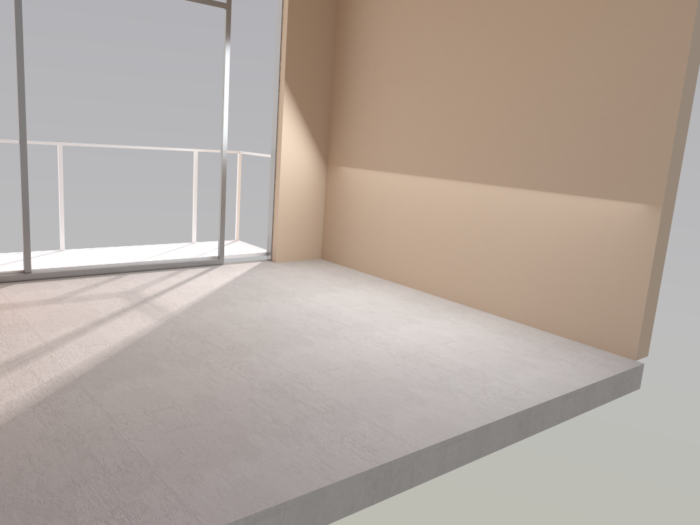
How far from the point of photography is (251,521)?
6.94ft

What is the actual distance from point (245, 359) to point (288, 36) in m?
3.56

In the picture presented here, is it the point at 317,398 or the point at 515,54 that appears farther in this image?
the point at 515,54

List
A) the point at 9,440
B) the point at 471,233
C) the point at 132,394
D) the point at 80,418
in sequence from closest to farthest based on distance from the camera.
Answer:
the point at 9,440
the point at 80,418
the point at 132,394
the point at 471,233

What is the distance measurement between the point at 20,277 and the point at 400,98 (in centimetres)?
355

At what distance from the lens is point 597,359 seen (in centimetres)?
399

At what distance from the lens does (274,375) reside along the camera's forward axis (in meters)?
3.33

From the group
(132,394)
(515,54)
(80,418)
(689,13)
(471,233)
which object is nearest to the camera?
(80,418)

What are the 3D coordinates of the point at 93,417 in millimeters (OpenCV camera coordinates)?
(-1151, 694, 2719)

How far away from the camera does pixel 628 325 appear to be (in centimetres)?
403

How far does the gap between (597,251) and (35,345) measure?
3.62m

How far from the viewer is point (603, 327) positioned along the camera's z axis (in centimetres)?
417

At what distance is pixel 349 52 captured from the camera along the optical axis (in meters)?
6.00

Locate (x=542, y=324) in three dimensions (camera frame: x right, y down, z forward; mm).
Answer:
(1440, 463, 4536)

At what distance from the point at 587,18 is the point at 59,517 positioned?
163 inches

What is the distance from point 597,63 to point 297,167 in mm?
3083

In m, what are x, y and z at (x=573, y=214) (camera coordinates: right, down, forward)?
(1.57, -0.34, 4.28)

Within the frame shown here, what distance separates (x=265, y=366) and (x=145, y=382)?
26.2 inches

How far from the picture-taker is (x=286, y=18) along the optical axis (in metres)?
5.79

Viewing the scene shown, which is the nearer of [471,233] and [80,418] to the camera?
[80,418]

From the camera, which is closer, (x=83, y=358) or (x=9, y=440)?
(x=9, y=440)

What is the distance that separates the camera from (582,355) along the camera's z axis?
4.05 meters

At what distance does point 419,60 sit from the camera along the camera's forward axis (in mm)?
5298
